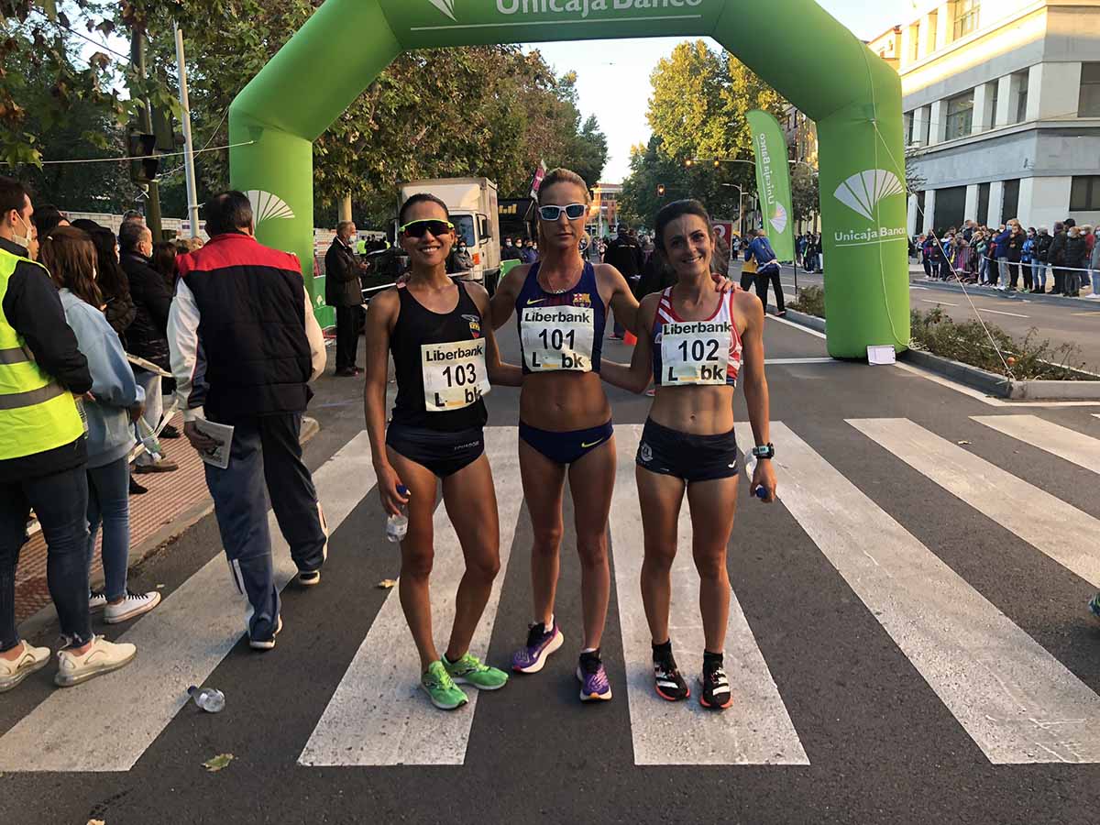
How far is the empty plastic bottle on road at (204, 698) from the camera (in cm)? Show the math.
Edges: (187, 692), (226, 700)
True span ≈ 16.3 cm
Apparent span = √((226 - 187)² + (700 - 692)²) = 40 px
Focal length ≈ 850 px
Depth = focal length · true span / apparent span = 850 · 16.3 / 40 = 346.4 cm
